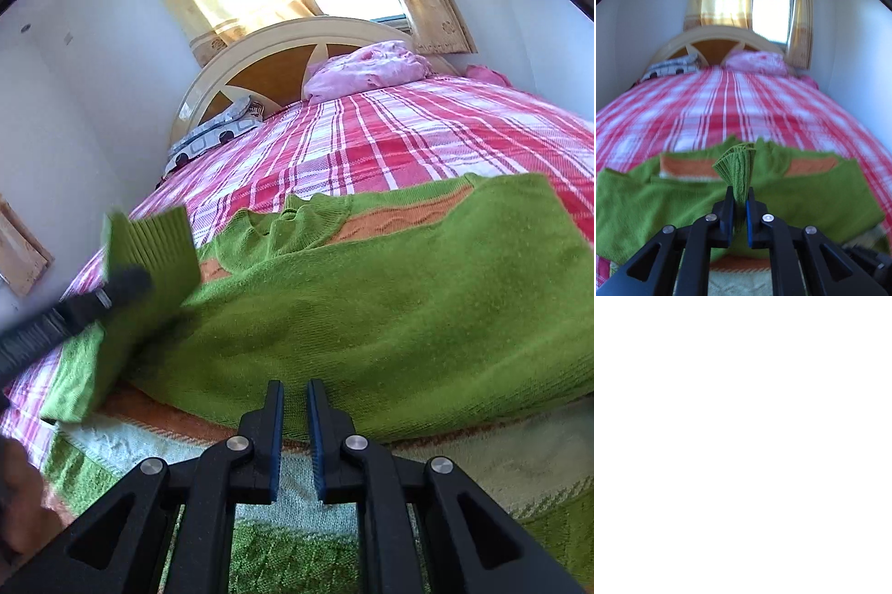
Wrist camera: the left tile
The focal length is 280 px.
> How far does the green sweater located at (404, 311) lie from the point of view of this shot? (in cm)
Estimated at 13.1 cm.
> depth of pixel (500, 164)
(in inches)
The depth is 7.2 in.
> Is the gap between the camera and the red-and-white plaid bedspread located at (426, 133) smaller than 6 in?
no
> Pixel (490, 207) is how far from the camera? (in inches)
About 5.1 in from the camera.
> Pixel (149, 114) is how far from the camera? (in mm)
About 1352 mm.
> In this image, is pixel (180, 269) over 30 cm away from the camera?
no
